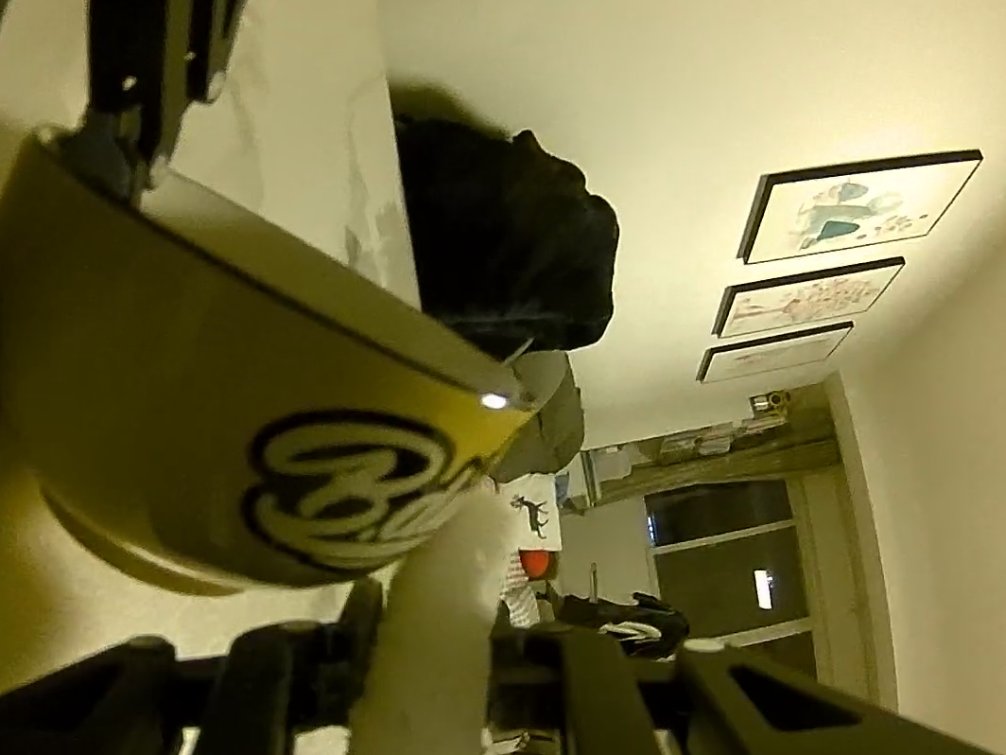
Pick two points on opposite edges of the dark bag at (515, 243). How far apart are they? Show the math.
Actual span ≈ 40.9 cm
Endpoints: (500, 131), (531, 351)
Apparent span = √((531 - 500)² + (351 - 131)²) = 222 px
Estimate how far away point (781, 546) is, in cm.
562.3
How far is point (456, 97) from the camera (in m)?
1.268
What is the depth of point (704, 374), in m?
3.712
